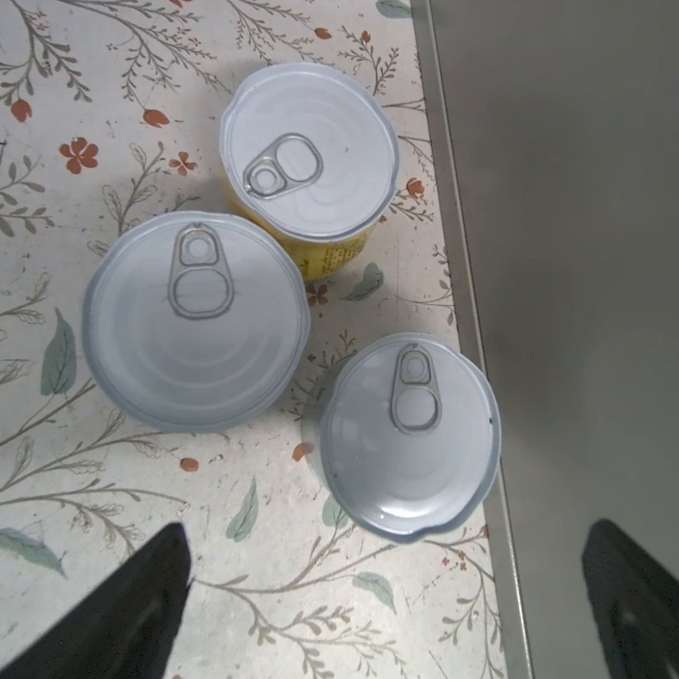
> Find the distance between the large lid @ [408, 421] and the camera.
164 mm
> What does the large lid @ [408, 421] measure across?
74 mm
